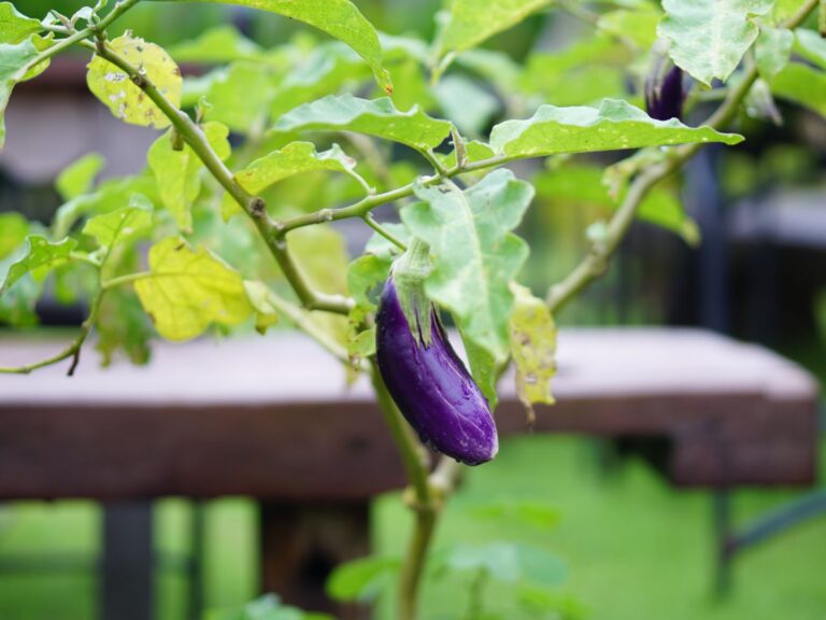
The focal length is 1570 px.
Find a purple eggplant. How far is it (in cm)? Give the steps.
Position in the image: (431, 385)
Edge pixels: (380, 301), (483, 461)
Size in the image = √((483 - 380)² + (461 - 301)²) = 190 px
Actual size ≈ 9.5 cm
Depth = focal length × actual size / size in the image = 1570 × 9.5 / 190 = 78.5 cm
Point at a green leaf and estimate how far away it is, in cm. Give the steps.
Position in the image: (594, 131)
Edge pixels: (490, 134), (740, 136)
Size in the image = √((740 - 490)² + (136 - 134)²) = 250 px
Actual size ≈ 12.2 cm
Depth = focal length × actual size / size in the image = 1570 × 12.2 / 250 = 76.6 cm
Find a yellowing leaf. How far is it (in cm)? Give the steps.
Position in the image: (532, 348)
Edge pixels: (527, 289), (532, 419)
Size in the image = √((532 - 527)² + (419 - 289)²) = 130 px
Actual size ≈ 7.8 cm
Depth = focal length × actual size / size in the image = 1570 × 7.8 / 130 = 94.2 cm
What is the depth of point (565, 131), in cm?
76.6
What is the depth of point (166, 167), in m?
0.943
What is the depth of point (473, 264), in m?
0.699
